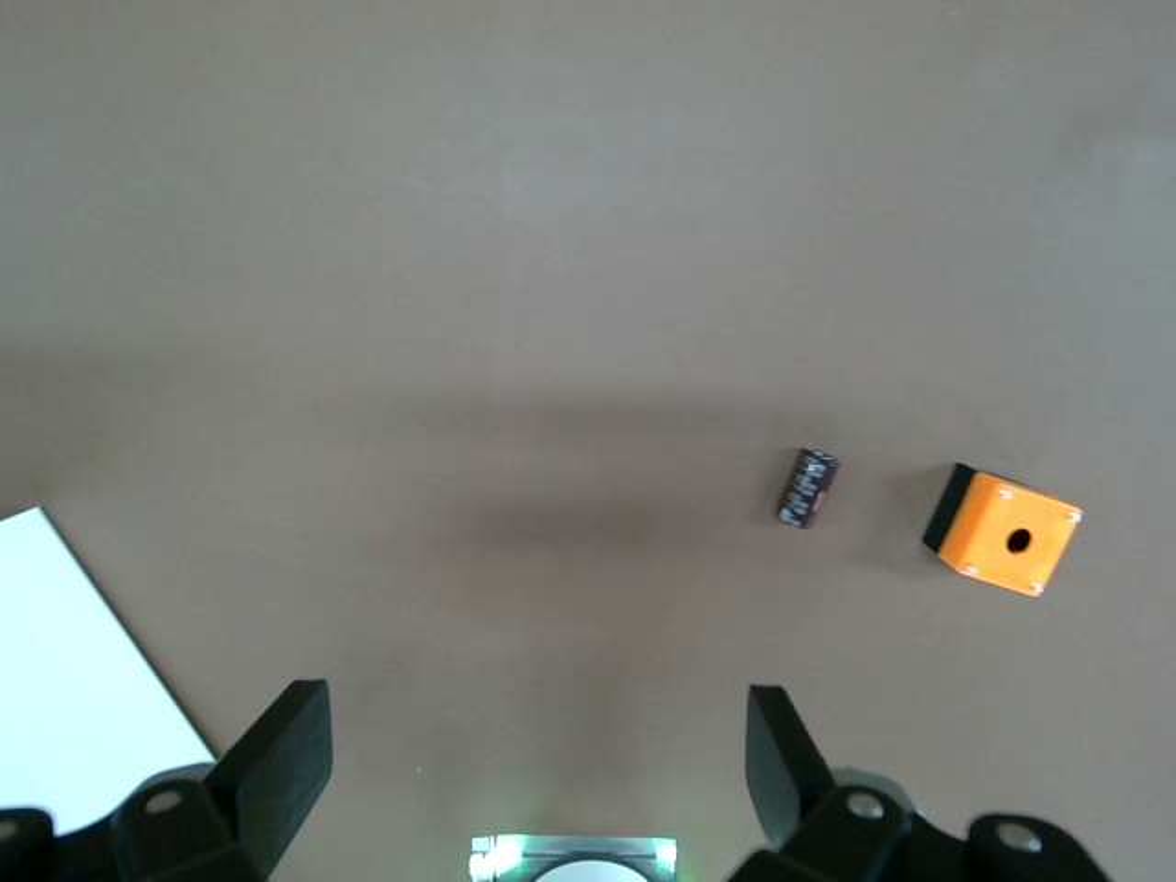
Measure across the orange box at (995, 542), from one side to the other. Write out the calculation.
Physical span ≈ 7.8 cm
Edge pixels: (981, 579), (1019, 485)
Span in the image = √((1019 − 981)² + (579 − 485)²) = 101 px
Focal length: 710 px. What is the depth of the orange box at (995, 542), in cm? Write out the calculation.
Distance = focal length × physical span ÷ span in the image = 710 × 7.8 ÷ 101 = 54.8 cm
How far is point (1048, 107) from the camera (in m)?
0.523
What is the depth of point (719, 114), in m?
0.521
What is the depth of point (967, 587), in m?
0.618
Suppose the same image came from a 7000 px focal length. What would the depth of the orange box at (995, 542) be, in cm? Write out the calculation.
Distance = focal length × physical span ÷ span in the image = 7000 × 7.8 ÷ 101 = 540.6 cm
